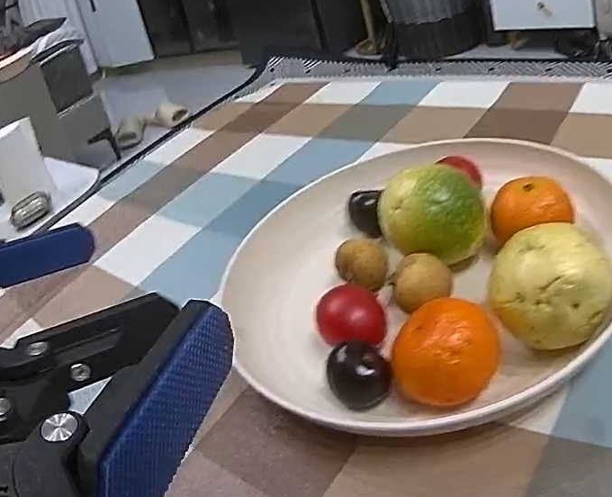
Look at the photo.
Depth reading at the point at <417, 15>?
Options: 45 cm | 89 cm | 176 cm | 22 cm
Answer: 176 cm
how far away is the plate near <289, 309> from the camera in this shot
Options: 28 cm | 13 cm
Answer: 28 cm
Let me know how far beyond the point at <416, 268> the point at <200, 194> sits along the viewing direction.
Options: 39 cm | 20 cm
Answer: 20 cm
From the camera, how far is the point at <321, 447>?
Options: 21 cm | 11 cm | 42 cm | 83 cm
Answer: 21 cm
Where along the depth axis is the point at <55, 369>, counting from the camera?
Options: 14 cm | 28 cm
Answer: 14 cm
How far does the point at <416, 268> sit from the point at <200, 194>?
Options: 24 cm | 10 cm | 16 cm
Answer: 24 cm
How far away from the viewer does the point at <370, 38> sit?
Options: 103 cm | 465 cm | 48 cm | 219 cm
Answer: 219 cm
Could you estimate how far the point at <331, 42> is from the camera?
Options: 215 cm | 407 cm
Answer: 215 cm
